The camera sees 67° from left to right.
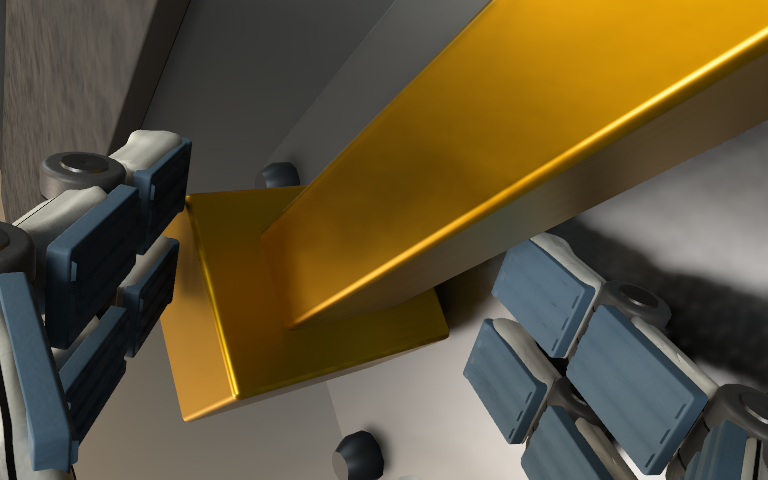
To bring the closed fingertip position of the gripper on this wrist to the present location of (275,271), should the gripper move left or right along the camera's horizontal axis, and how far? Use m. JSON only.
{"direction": "left", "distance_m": 0.022}

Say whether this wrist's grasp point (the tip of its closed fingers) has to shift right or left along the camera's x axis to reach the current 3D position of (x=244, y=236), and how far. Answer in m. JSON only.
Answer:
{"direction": "left", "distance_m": 0.030}

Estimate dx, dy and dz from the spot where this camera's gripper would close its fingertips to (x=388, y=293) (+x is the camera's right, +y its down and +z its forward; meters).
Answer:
(0.007, 0.001, -0.010)

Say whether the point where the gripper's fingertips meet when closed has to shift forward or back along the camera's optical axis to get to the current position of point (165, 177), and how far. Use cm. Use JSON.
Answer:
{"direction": "back", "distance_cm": 2.4}

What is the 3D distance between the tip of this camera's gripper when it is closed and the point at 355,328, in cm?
1.8

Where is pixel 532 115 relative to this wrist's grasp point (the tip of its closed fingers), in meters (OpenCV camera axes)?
(0.026, -0.028, -0.069)

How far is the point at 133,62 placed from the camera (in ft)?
1.601

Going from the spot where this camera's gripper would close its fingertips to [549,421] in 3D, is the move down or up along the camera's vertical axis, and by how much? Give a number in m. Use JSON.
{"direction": "down", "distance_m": 0.029}

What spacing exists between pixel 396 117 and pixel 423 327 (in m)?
0.085

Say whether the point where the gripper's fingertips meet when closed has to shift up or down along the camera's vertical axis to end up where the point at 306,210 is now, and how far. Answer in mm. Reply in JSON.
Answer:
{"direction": "up", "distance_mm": 18}

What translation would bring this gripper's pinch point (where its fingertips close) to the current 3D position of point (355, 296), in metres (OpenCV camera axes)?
(0.000, 0.001, -0.022)

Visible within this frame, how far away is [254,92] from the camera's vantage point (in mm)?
369

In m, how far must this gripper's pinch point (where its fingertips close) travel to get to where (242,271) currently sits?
0.030

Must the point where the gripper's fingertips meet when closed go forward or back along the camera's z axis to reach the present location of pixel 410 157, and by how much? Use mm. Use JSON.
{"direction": "back", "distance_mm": 47}

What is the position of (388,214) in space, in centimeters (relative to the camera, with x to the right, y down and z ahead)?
(0.1, -0.5, 10.9)

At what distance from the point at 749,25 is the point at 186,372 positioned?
0.504 feet

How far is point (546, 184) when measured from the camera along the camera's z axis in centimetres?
8.3

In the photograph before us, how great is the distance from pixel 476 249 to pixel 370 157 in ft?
0.093

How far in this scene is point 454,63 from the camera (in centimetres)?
9.1

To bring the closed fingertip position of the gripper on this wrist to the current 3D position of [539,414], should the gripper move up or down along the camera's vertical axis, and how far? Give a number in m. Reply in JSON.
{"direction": "down", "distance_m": 0.032}
